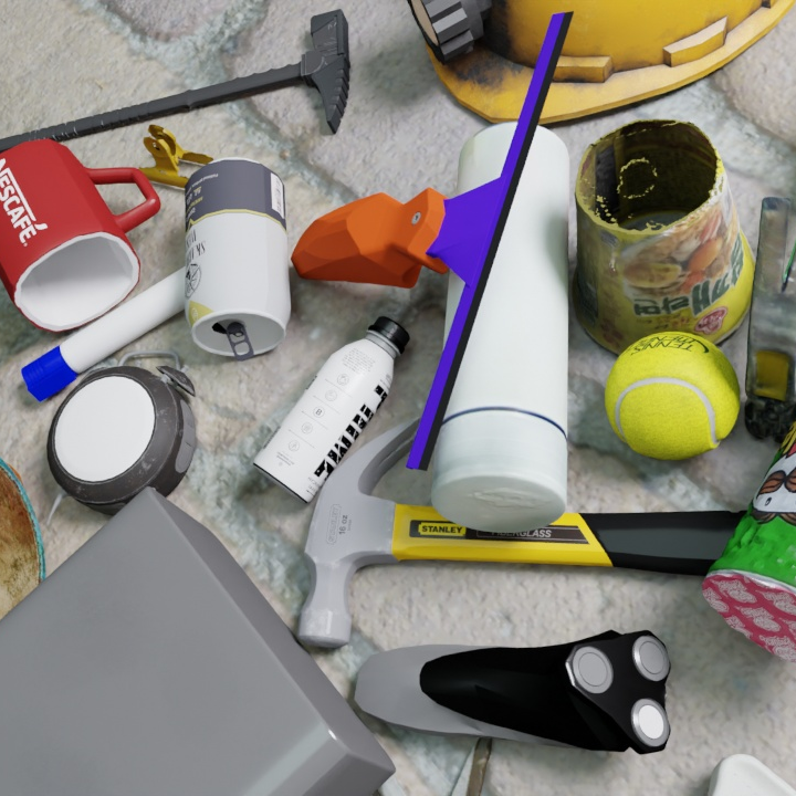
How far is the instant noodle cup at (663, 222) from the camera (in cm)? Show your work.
Opposite edges: (663, 119), (663, 332)
True size across the line of sight ≈ 11.1 cm
Size in pixels = 332 − 119 = 213 px
Focal length ≈ 1010 px
Distance from the camera = focal length × true size ÷ size in pixels = 1010 × 11.1 ÷ 213 = 52.6 cm
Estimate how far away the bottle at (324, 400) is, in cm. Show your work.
Opposite edges: (398, 323), (280, 484)
True size across the line of sight ≈ 11.6 cm
Size in pixels = √((398 − 280)² + (484 − 323)²) = 200 px
Distance from the camera = focal length × true size ÷ size in pixels = 1010 × 11.6 ÷ 200 = 58.6 cm
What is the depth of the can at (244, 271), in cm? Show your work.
Opposite edges: (238, 157), (237, 360)
True size across the line of sight ≈ 12.6 cm
Size in pixels = √((238 − 237)² + (360 − 157)²) = 203 px
Distance from the camera = focal length × true size ÷ size in pixels = 1010 × 12.6 ÷ 203 = 62.7 cm
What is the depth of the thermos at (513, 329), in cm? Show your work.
Opposite edges: (505, 122), (500, 533)
True size across the line of sight ≈ 22.0 cm
Size in pixels = √((505 − 500)² + (533 − 122)²) = 411 px
Distance from the camera = focal length × true size ÷ size in pixels = 1010 × 22.0 ÷ 411 = 54.1 cm
